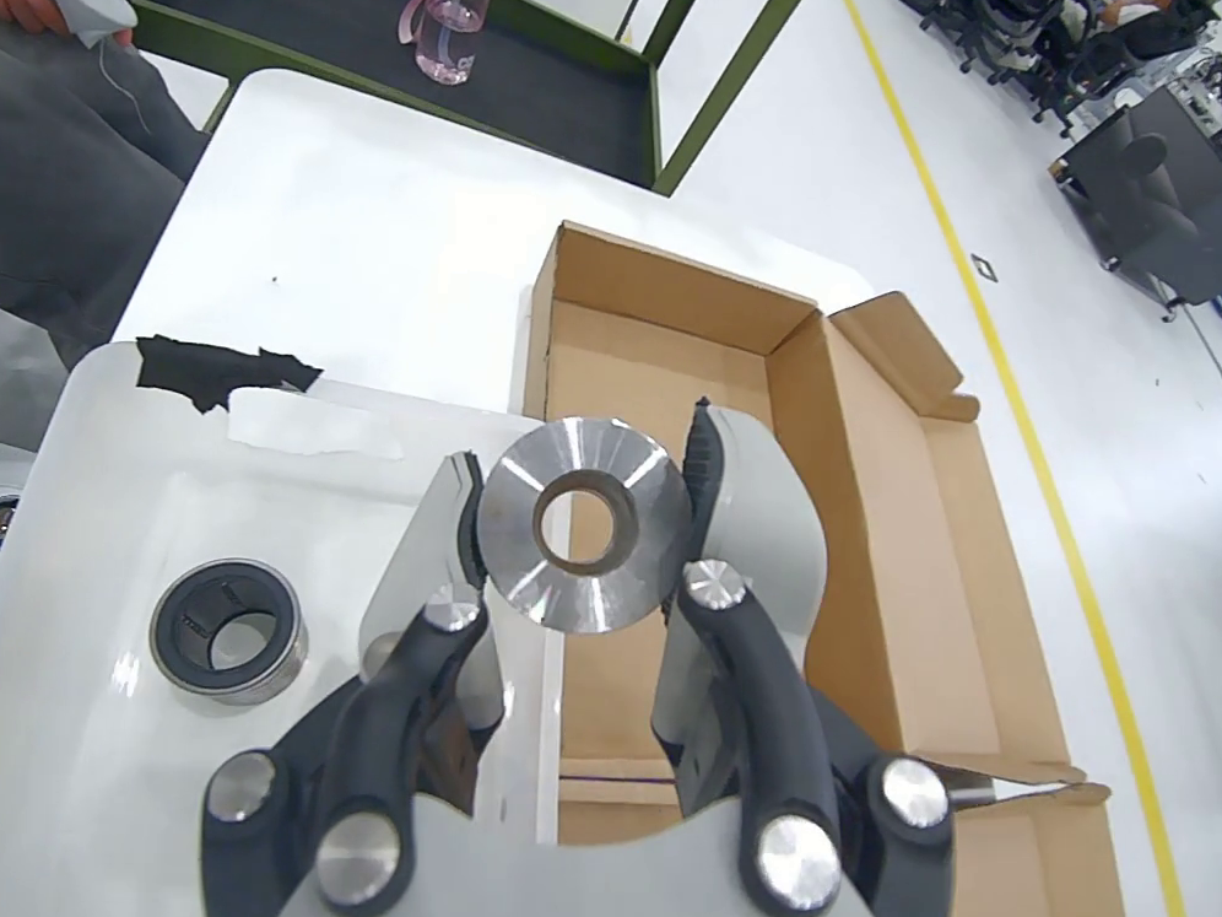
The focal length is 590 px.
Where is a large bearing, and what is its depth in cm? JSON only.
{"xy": [228, 635], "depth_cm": 28.0}
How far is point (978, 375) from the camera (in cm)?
185.7
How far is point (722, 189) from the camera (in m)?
1.696
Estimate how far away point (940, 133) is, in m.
2.756
